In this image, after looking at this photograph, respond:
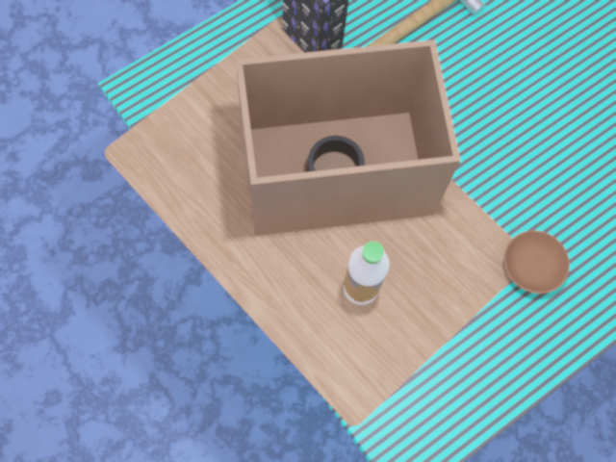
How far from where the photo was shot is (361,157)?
1416 mm

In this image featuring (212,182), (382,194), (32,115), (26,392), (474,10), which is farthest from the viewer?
(32,115)

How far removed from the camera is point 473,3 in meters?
1.554

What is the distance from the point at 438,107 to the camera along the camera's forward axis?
4.231 feet

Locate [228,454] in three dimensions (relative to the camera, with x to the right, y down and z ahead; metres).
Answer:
(-0.188, 0.529, 2.048)

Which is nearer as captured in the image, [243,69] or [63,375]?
[243,69]

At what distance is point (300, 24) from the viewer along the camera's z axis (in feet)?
4.817

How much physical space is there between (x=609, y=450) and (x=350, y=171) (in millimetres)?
1247

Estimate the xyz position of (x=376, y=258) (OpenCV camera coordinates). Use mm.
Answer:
(97, 39, 1218)

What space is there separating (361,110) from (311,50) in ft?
0.468

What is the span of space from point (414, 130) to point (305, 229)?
256 millimetres

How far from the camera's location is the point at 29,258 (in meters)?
2.191

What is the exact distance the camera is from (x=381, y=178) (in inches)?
49.46

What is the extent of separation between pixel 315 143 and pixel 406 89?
0.174m

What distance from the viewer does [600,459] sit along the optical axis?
81.70 inches

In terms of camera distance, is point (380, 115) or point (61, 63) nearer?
point (380, 115)

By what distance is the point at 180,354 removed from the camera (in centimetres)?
212.3
